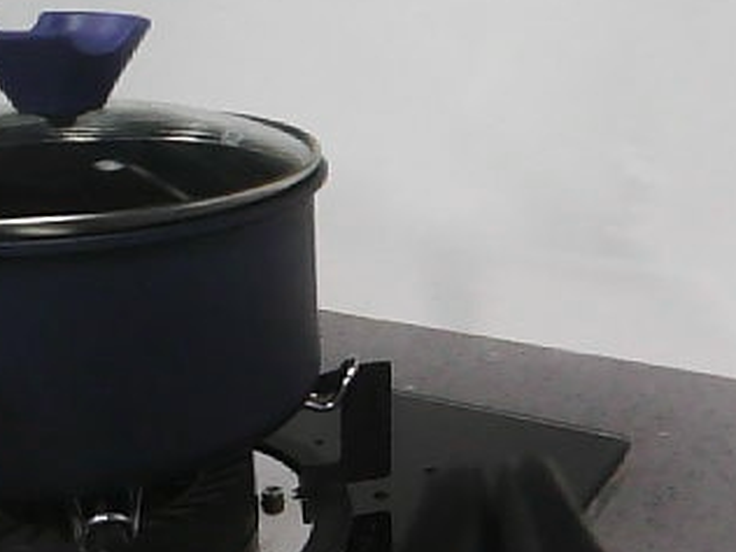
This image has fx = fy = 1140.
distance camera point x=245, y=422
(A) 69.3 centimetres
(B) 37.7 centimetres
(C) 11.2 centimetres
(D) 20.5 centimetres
B
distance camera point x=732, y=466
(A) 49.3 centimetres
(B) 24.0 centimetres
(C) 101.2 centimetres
A
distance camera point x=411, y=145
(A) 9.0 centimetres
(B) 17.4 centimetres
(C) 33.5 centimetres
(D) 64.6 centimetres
D
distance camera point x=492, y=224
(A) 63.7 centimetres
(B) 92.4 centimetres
A
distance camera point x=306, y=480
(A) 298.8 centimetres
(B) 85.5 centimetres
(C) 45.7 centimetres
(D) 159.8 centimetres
C
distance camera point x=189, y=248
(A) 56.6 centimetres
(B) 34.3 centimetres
B
